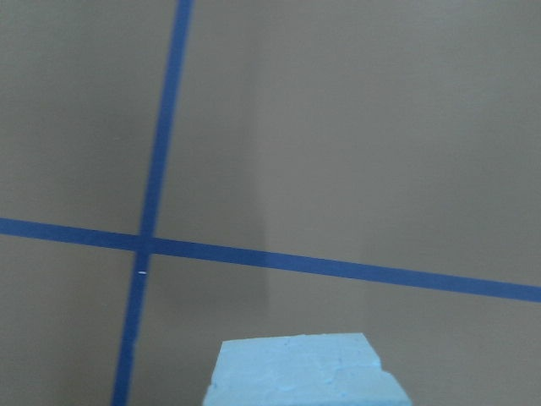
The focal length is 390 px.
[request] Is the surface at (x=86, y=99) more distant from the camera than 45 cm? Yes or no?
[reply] No
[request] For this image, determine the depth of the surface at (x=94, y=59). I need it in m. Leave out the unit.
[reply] 0.247
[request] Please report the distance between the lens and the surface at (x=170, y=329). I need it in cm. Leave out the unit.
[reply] 24.6
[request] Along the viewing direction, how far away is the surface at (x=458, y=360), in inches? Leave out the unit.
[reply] 9.8
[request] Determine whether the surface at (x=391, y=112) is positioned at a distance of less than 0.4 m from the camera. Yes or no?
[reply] Yes
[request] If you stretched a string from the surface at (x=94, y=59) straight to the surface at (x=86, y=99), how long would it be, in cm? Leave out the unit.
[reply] 2.6
